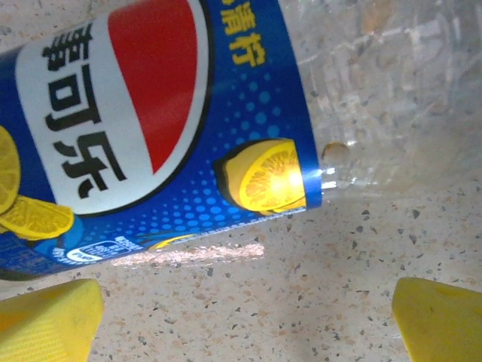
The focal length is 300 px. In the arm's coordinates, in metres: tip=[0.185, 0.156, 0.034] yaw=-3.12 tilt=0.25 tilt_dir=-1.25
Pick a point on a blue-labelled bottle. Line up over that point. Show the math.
Blue-labelled bottle: pixel (151, 128)
Spot straight below the gripper: (251, 256)
Error right in the picture ≈ -0.013 m
Error up in the picture ≈ 0.052 m
Picture right, in the arm's axes = (cos(yaw), sin(yaw)) = (cos(-3.12), sin(-3.12)) = (-1.000, -0.022)
Picture up, in the arm's axes = (-sin(yaw), cos(yaw)) = (0.022, -1.000)
Move = error right × picture right + error up × picture up = -0.013 × (-1.000, -0.022) + 0.052 × (0.022, -1.000) = (0.014, -0.052) m
New position = tip + move = (0.185, 0.156) + (0.014, -0.052) = (0.199, 0.104) m
Length of the move = √(0.014² + (-0.052)²) = 0.054 m
Already lined up (within 0.02 m)? 0.054 ≥ 0.02, so no
